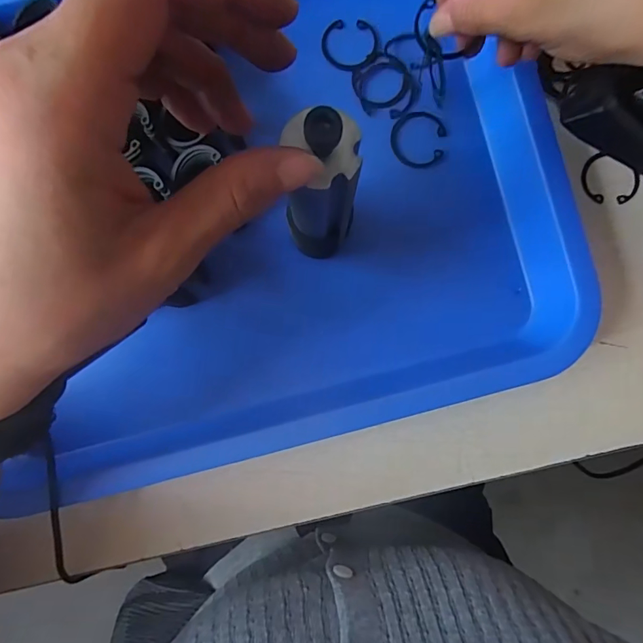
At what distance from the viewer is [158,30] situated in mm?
103

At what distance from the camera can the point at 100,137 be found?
104 mm

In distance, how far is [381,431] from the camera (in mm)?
279

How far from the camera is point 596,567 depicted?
1003 millimetres

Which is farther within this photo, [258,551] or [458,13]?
[258,551]

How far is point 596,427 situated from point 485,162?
0.181m

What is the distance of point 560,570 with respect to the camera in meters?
1.046

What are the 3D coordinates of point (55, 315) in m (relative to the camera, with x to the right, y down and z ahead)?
(-0.070, -0.001, 0.118)

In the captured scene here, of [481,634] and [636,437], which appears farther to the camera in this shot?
[636,437]

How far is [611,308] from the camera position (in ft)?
0.934

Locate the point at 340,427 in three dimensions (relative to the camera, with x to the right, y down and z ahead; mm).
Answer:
(11, 63, 263)

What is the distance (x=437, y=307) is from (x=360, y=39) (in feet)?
0.593

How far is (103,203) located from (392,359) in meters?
0.213

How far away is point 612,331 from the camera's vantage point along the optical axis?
0.928 feet

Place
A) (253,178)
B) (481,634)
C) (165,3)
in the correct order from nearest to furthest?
(165,3) → (253,178) → (481,634)

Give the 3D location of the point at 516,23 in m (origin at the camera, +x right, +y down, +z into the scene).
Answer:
(0.082, -0.125, 0.186)

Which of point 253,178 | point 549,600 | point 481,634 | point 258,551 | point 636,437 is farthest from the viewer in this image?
point 258,551

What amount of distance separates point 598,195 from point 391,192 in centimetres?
13.3

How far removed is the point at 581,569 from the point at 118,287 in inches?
49.07

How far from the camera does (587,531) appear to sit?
40.20 inches

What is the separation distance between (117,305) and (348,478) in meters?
0.197

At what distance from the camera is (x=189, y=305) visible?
280 mm

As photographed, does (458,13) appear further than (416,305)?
No
